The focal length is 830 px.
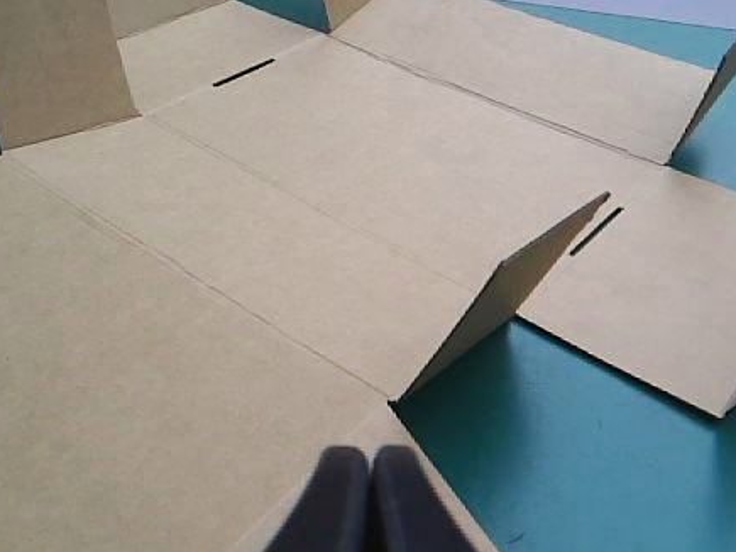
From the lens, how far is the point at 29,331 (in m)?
0.37

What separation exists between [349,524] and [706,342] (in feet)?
1.13

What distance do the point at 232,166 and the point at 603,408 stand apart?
0.25m

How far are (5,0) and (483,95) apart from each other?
30.0 cm

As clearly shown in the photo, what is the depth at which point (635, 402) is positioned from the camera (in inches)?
14.40

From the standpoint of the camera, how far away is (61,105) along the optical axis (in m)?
0.49

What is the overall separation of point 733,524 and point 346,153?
0.29 m

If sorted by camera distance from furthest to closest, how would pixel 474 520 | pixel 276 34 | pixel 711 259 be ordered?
1. pixel 276 34
2. pixel 711 259
3. pixel 474 520

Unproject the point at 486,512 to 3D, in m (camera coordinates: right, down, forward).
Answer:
(0.045, 0.089, 0.316)

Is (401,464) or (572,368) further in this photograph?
(572,368)

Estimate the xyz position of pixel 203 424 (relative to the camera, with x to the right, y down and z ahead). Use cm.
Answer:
(-6.6, 6.0, 33.6)

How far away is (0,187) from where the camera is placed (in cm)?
45.2

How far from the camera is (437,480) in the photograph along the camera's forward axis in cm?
32.5

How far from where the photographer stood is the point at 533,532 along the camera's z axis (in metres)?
0.31

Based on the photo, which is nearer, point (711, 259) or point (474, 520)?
point (474, 520)

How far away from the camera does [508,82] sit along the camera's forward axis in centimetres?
59.3

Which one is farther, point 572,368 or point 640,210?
point 640,210

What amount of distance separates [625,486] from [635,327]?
0.320ft

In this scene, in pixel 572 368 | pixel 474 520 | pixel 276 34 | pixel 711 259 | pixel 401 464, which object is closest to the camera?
pixel 401 464

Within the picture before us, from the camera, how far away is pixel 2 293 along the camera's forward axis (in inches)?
15.21

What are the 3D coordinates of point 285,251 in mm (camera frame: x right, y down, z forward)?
(-42, -13, 427)

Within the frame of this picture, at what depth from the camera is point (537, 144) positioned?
53.1 centimetres

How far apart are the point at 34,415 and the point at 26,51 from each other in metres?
0.23
